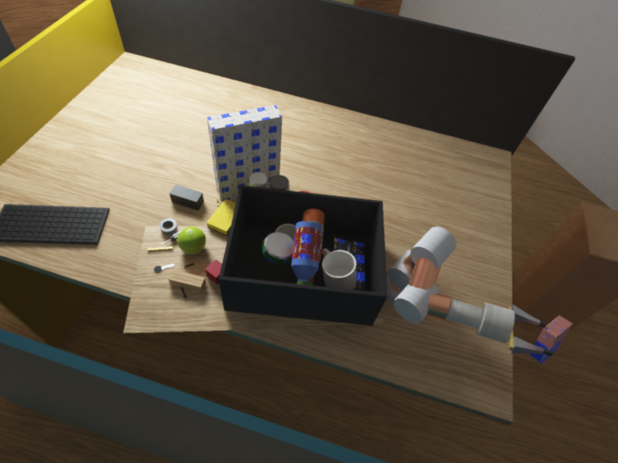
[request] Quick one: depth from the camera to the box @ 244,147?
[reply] About 117.8 cm
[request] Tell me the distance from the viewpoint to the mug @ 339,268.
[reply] About 111.1 cm
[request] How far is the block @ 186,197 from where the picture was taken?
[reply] About 126.5 cm
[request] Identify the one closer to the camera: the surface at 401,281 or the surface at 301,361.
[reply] The surface at 401,281
